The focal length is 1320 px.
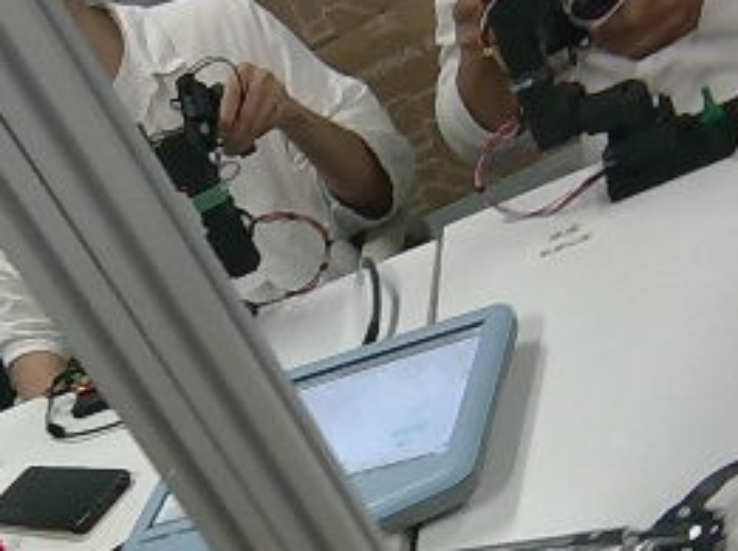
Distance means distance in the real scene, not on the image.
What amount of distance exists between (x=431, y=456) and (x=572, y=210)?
1.327 ft

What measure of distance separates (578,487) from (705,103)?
0.51 meters

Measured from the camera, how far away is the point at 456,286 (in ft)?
3.98

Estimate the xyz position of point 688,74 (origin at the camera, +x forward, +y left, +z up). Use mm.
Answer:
(1345, -313, 196)

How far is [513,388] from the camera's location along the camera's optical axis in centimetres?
101.0

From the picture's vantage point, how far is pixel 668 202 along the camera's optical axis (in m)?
1.22

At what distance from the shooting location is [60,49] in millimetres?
449

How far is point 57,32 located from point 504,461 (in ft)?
1.84

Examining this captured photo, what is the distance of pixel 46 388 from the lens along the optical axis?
52.00 inches

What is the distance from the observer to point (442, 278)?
4.047ft

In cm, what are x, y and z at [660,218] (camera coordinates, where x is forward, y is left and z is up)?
(118.4, -25.4, 4.8)

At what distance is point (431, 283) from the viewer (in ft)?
4.06

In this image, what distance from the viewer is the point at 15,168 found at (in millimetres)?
452

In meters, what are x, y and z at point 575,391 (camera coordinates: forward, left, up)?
(0.976, -0.151, -0.086)

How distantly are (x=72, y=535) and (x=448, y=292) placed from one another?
1.322 ft

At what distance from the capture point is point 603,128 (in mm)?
1240
